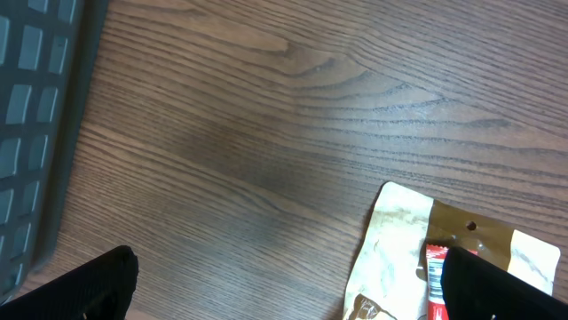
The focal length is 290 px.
Lining my fingers up with the beige snack bag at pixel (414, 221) takes a sideways move of 4.3 inches right.
Along the gripper's pointing direction, the beige snack bag lies ahead of the fingertips by 4.9 inches.
